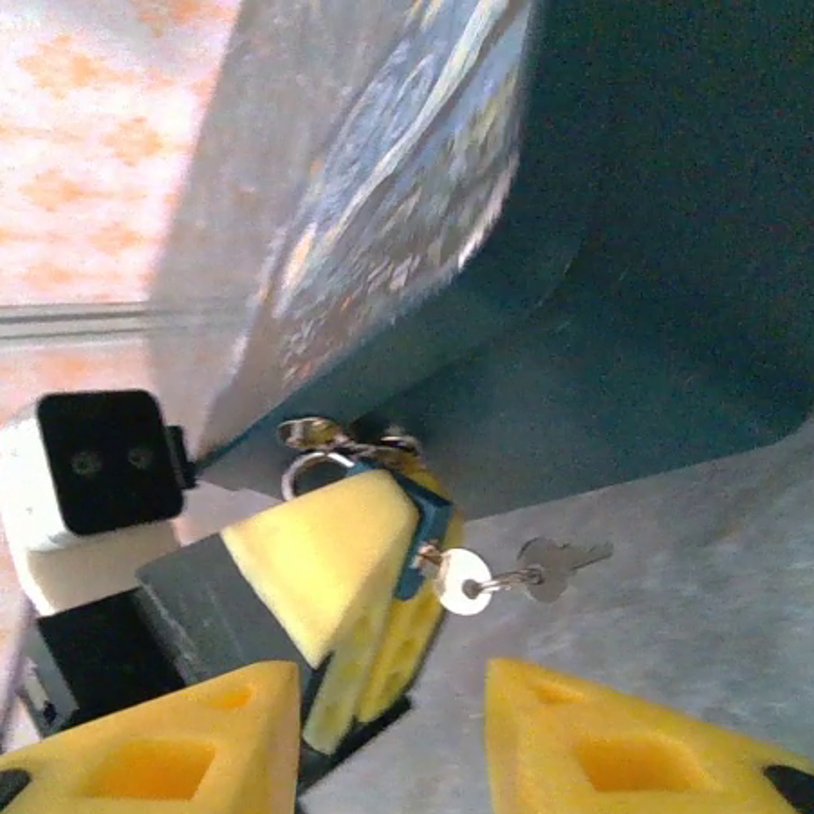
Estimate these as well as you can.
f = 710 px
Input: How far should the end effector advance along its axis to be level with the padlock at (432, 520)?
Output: 60 millimetres from the fingertips.
